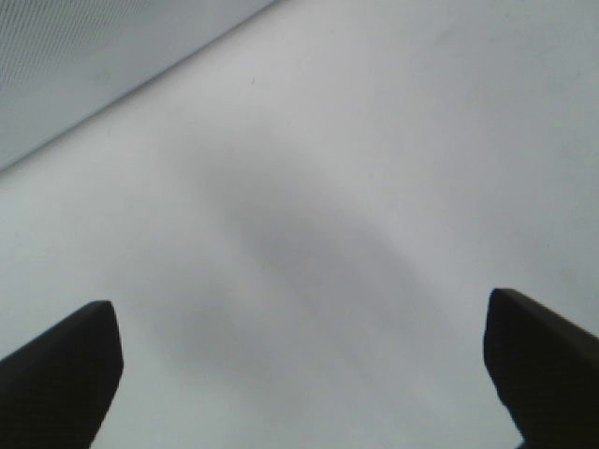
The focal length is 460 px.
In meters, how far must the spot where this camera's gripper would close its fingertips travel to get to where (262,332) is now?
0.156

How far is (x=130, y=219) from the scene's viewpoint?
28.4 cm

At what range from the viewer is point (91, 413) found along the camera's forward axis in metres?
0.105

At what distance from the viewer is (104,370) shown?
0.111 metres

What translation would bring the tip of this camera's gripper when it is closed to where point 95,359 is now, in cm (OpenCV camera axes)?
(-4.6, 0.4, -1.4)

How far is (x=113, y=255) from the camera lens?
0.277m

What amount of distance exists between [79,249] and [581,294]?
30.7 centimetres

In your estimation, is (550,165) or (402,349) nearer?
(402,349)

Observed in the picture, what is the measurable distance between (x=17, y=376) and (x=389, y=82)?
291 millimetres

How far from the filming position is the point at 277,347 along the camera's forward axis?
26.7 cm

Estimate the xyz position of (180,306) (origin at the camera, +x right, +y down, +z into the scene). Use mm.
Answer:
(-69, 60, 271)

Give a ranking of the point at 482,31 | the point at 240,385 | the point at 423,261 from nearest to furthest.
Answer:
the point at 240,385 → the point at 423,261 → the point at 482,31

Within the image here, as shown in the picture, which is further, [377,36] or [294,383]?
[377,36]

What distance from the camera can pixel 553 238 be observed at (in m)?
0.298

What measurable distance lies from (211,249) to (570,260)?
226 mm

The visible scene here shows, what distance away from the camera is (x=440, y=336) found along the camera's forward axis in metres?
0.276

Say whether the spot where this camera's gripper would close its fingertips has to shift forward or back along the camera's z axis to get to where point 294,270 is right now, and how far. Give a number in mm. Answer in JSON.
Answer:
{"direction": "forward", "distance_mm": 160}

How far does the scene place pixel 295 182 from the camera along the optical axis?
298 millimetres

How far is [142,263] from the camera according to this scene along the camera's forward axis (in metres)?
0.277

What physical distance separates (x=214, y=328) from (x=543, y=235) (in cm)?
21.4

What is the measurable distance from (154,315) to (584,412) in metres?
0.230

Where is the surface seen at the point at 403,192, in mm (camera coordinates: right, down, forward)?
(69, -8, 301)

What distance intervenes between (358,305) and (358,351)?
2.6 cm

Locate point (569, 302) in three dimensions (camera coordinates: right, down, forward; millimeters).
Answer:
(167, 61, 287)

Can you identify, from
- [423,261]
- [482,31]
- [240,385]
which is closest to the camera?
[240,385]

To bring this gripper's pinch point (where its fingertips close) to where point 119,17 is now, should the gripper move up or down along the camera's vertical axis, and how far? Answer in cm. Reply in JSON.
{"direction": "up", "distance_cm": 12.8}

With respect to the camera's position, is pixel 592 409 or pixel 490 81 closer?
pixel 592 409
